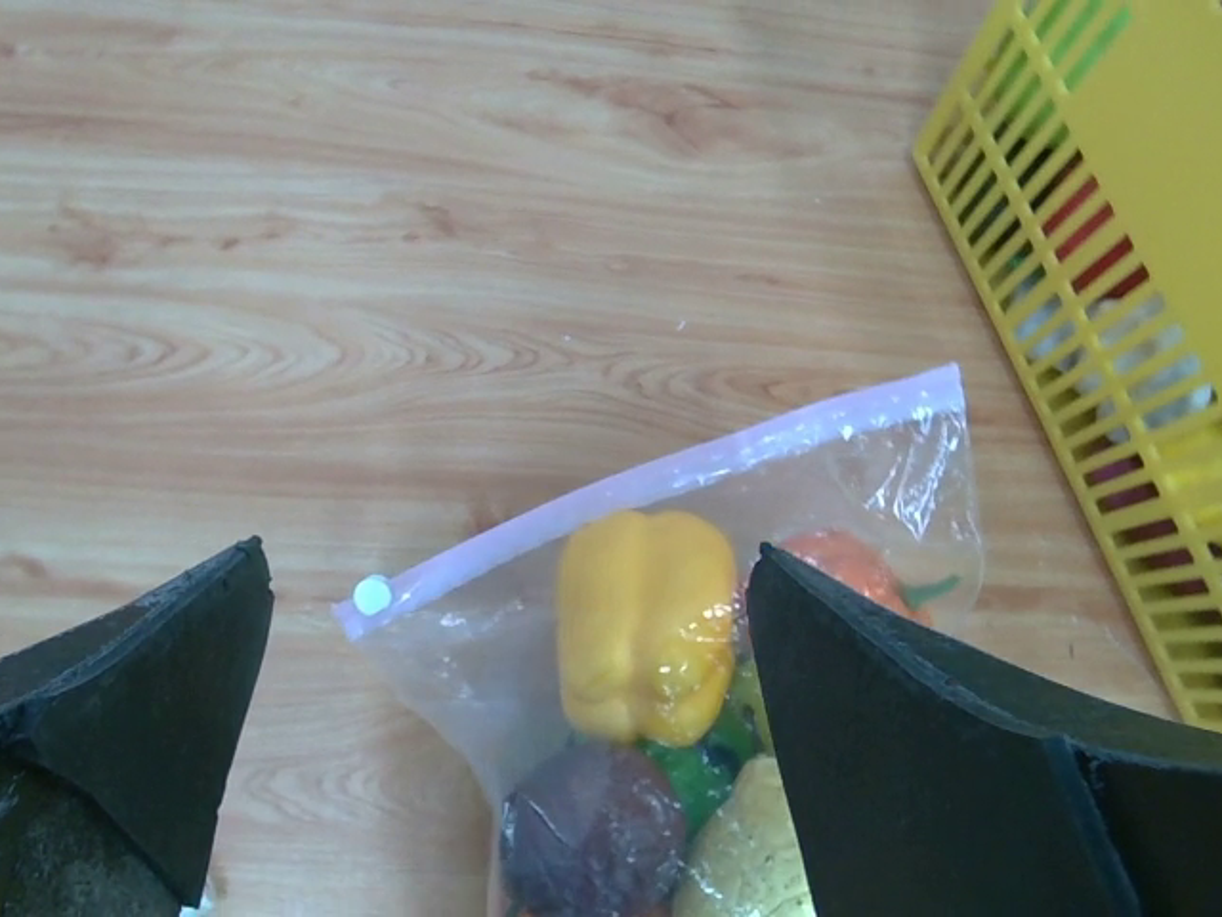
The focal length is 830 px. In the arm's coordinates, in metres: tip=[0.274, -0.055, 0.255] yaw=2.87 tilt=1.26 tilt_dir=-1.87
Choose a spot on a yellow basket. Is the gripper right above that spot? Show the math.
Yellow basket: pixel (1112, 151)
Spot straight below the gripper: (459, 696)
Offset right in the image: about 0.272 m
Offset up in the image: about 0.222 m
Image right, in the arm's axes = (cos(yaw), sin(yaw)) = (cos(2.87), sin(2.87)) = (-0.963, 0.268)
Image up, in the arm's axes = (-sin(yaw), cos(yaw)) = (-0.268, -0.963)
Move = offset right * image right + offset up * image up = 0.272 * (-0.963, 0.268) + 0.222 * (-0.268, -0.963) = (-0.321, -0.141) m
Goal = tip + move = (0.274, -0.055) + (-0.321, -0.141) = (-0.047, -0.196) m
Length of the move = sqrt((-0.321)^2 + (-0.141)^2) = 0.351 m
Lined up (within 0.02 m)? 0.351 >= 0.02, so no
